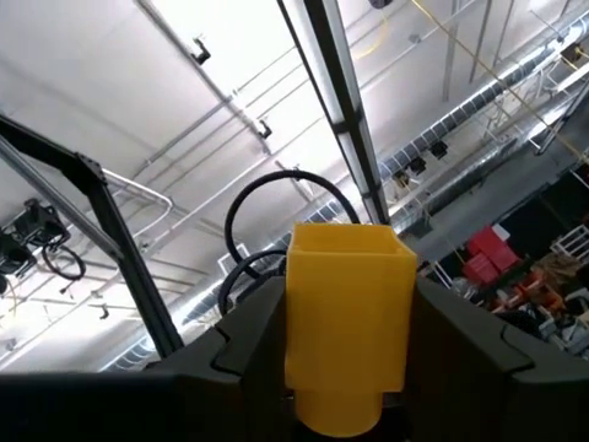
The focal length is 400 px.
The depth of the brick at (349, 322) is nine centimetres.
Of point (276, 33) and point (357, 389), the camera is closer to point (357, 389).
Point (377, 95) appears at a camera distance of three hundred fifty-two centimetres.
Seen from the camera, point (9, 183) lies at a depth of two hundred forty-one centimetres.
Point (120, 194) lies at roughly two hundred eighty-seven centimetres from the camera.
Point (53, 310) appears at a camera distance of three hundred forty-eight centimetres.
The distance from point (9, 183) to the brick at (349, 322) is two hundred ninety centimetres.
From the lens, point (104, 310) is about three hundred eighty-seven centimetres away.
